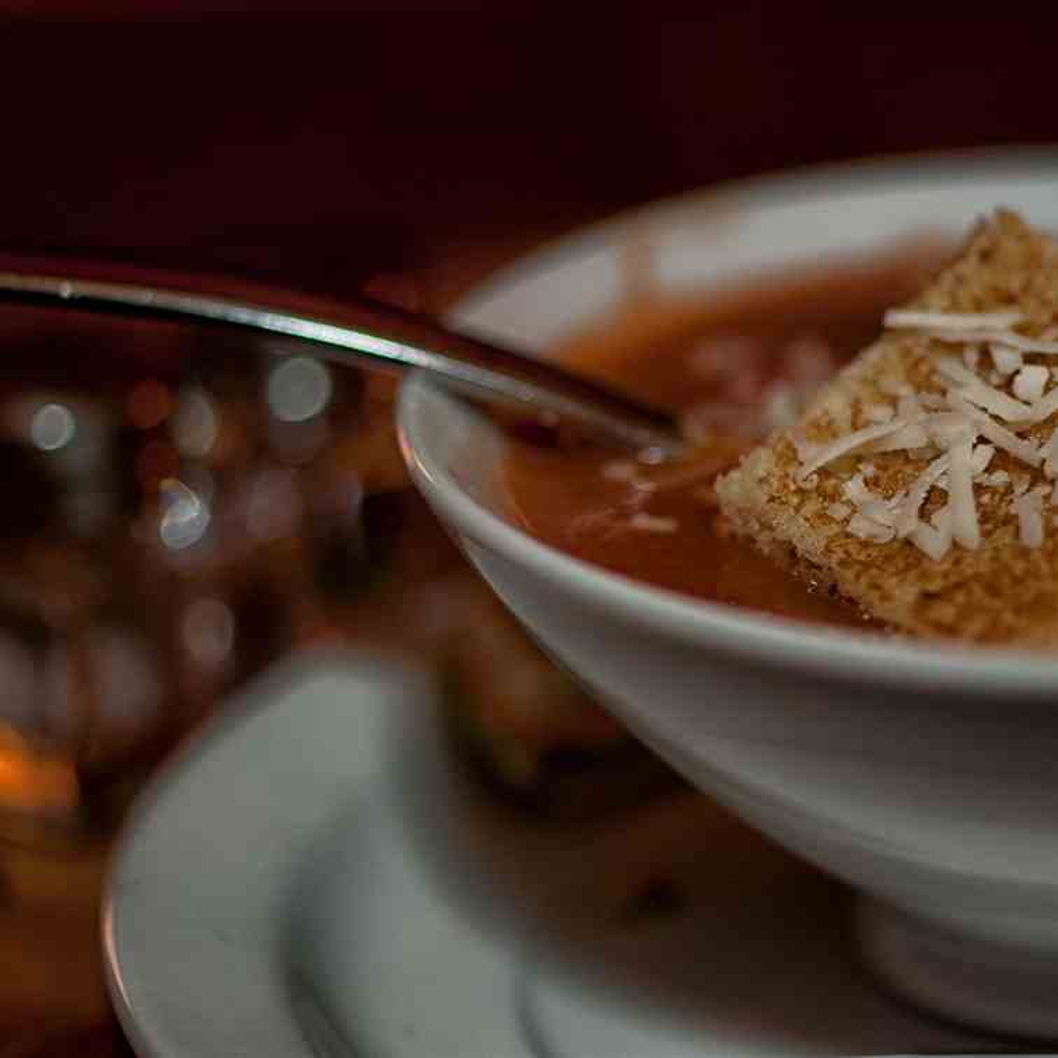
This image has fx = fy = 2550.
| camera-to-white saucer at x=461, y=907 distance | 39.7 centimetres |
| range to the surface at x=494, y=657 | 44.8 centimetres |
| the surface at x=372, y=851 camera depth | 40.5 centimetres |
